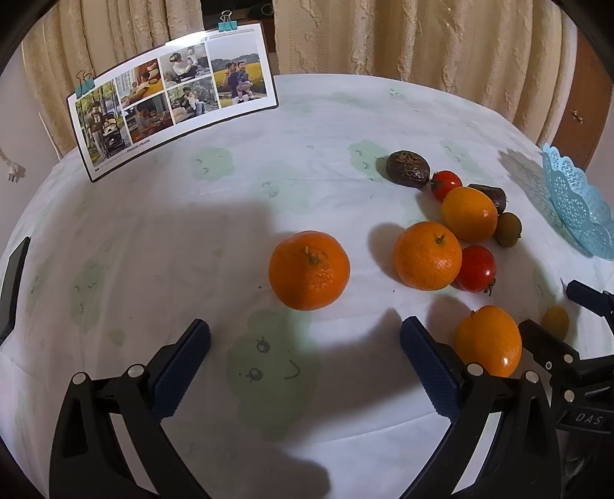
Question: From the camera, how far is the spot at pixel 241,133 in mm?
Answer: Around 244 mm.

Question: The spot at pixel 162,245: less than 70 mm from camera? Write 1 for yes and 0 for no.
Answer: 0

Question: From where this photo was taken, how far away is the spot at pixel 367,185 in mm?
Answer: It's roughly 179 mm from the lens.

